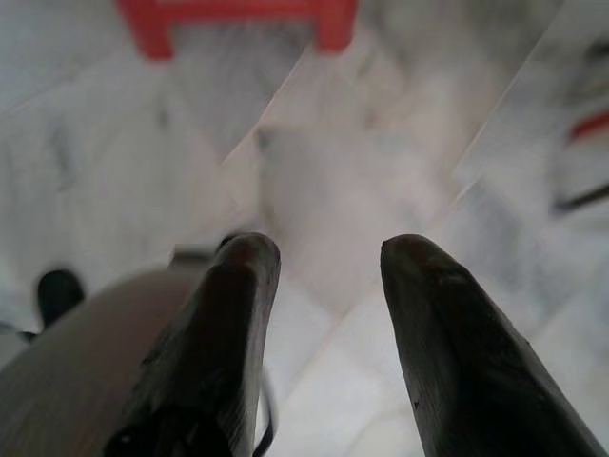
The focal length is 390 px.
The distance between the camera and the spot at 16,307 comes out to sixty-one centimetres.
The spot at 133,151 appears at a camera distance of sixty centimetres.
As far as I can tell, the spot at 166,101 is sixty centimetres from the camera.
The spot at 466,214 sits sixty-four centimetres from the camera.
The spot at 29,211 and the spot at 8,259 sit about eight centimetres from each other.
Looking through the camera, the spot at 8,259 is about sixty-one centimetres away.
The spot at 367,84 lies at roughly sixty-two centimetres from the camera.
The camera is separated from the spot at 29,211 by sixty centimetres.
